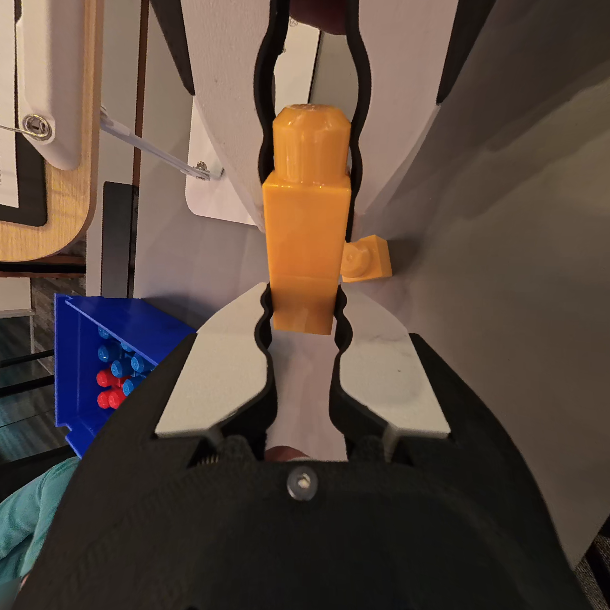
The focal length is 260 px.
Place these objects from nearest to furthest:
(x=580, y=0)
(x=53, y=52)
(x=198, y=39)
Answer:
(x=198, y=39)
(x=53, y=52)
(x=580, y=0)

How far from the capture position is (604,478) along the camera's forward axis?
0.166 meters

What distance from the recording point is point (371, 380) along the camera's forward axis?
0.244 ft

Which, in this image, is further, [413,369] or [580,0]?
[580,0]

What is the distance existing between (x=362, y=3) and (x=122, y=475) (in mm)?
128

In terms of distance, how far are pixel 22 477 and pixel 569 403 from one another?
131.6 cm

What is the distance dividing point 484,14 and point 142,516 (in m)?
0.137

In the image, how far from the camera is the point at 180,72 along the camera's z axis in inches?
3.19

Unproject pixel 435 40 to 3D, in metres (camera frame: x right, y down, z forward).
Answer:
(0.036, -0.073, 0.071)

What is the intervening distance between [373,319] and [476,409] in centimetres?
4.2

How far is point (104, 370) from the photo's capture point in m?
0.397

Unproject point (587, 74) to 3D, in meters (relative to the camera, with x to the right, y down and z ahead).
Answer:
(0.168, -0.138, 0.153)

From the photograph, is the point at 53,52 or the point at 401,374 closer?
the point at 401,374

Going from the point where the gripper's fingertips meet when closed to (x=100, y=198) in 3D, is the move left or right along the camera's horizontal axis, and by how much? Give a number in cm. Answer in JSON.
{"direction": "left", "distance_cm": 36.8}

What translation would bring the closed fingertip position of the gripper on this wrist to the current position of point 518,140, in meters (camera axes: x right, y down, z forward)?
(0.143, -0.100, 0.029)

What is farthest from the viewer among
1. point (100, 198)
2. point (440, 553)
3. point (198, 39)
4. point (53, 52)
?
point (100, 198)

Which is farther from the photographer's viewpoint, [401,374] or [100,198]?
[100,198]

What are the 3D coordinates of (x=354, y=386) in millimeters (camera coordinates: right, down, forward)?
(14, 23, 72)

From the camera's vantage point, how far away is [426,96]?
7.8cm

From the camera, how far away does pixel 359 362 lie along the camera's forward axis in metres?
0.080

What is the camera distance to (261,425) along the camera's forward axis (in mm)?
73

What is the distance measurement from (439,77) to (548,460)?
0.796 ft

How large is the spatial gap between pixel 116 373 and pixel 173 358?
373 millimetres

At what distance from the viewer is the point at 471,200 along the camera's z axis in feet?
0.615

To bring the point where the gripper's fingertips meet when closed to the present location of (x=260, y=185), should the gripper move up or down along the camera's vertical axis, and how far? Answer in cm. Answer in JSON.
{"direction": "up", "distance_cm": 3.6}

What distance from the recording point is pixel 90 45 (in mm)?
140

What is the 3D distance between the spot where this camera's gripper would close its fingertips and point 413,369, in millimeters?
79
